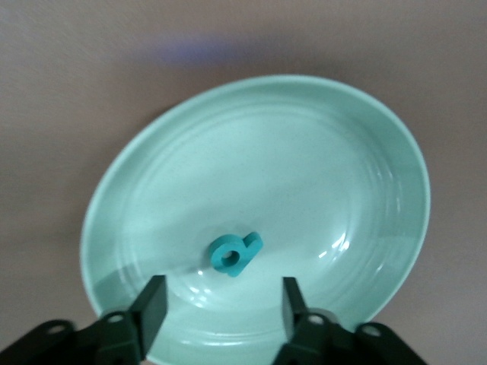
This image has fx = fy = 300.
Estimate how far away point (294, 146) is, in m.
0.16
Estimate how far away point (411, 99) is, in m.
0.17
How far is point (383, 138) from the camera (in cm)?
15.9
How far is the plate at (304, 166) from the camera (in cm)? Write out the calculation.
True span ≈ 18.8 cm
Edge pixels: (87, 293), (419, 149)
Span in pixels = √((419 - 87)² + (293 - 149)²) = 362 px
Distance = focal length × true span / span in pixels = 300 × 18.8 / 362 = 15.6 cm
